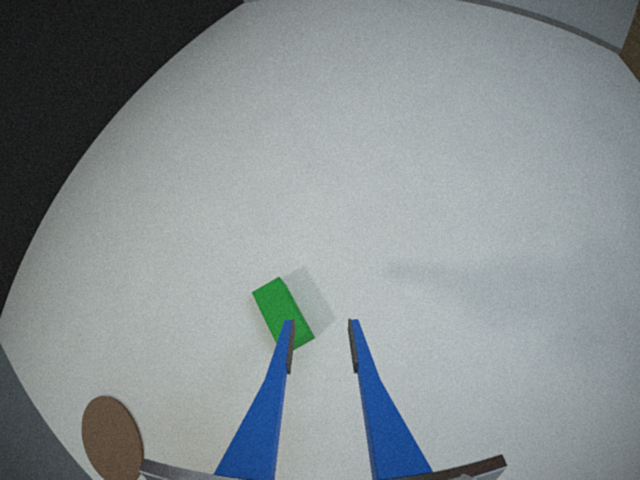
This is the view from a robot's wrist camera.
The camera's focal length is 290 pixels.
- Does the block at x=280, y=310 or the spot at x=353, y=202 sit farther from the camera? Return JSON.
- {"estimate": "spot at x=353, y=202"}
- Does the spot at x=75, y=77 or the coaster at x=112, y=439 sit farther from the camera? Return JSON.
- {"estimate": "spot at x=75, y=77"}
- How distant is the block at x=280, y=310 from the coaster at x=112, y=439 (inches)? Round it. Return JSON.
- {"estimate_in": 9}
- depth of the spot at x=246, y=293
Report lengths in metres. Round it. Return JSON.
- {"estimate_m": 0.24}
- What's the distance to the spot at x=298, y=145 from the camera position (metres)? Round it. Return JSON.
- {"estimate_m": 0.31}
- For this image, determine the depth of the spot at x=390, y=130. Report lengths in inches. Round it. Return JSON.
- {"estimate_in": 12}
